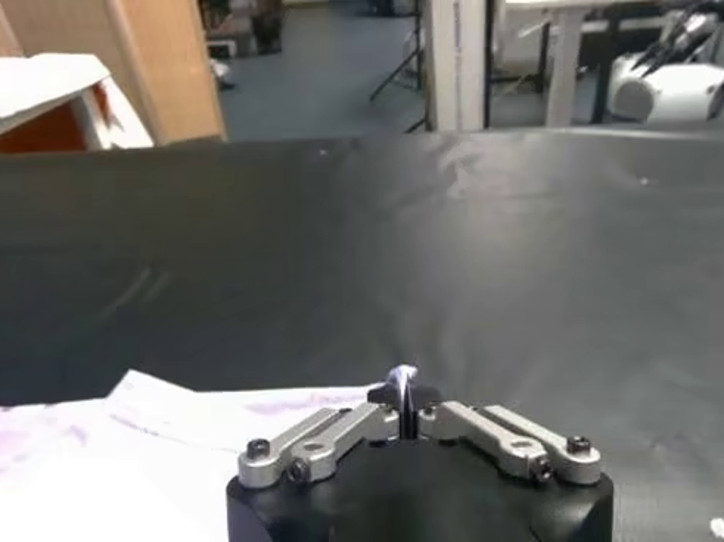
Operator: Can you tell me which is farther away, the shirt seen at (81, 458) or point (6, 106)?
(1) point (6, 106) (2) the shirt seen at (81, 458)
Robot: 1
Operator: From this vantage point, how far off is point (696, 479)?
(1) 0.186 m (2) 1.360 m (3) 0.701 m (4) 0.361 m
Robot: 1
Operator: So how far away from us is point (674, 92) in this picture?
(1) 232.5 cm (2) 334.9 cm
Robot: 1
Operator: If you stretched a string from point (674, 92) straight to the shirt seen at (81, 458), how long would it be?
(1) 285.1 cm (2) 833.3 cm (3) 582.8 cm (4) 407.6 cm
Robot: 1
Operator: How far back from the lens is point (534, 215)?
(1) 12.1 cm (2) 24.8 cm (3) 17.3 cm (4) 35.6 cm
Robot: 4
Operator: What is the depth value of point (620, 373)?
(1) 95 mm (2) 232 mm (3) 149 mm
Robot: 2
